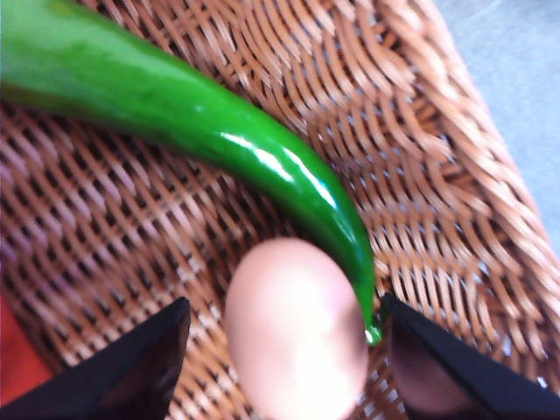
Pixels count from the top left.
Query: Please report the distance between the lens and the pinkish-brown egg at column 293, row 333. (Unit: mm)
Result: 115
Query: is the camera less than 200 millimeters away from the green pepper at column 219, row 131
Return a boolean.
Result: true
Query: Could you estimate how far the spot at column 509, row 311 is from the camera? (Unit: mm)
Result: 129
